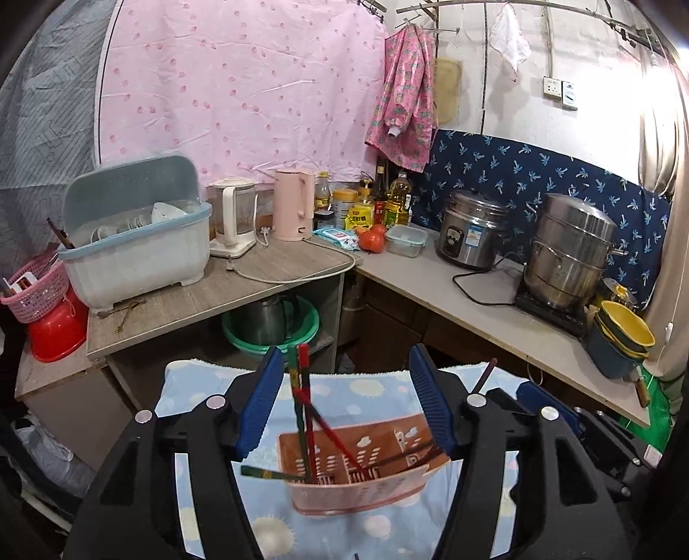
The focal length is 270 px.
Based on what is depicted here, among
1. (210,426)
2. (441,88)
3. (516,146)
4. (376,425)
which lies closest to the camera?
(210,426)

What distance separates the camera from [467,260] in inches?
34.76

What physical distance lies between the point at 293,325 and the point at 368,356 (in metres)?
0.396

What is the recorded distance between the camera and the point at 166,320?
46.2 cm

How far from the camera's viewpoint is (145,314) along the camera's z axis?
460mm

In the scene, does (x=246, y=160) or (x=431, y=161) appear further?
(x=431, y=161)

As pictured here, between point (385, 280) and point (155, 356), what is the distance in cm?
81.6

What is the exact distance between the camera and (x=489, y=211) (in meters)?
0.795

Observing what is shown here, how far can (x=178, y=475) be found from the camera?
0.792ft

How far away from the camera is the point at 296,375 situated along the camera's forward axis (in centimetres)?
21.1

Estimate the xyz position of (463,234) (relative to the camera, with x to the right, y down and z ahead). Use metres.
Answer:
(0.410, -0.158, 0.849)

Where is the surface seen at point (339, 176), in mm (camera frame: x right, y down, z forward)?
(-24, -478, 1166)

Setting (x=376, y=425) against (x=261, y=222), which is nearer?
(x=376, y=425)

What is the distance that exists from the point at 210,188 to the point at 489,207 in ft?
2.989

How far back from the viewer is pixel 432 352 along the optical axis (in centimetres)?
85.1

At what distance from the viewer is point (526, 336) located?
1.868ft

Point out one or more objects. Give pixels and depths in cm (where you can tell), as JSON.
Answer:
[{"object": "dish drainer box", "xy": [138, 241], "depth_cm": 42.6}, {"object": "steel steamer pot", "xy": [569, 250], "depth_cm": 52.8}, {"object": "pink perforated utensil holder", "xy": [362, 470]}, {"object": "green chopstick", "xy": [267, 474], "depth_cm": 13.2}, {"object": "shelf", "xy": [323, 340], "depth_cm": 98.3}, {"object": "rice cooker", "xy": [470, 228], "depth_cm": 82.9}]

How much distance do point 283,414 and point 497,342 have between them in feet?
1.681
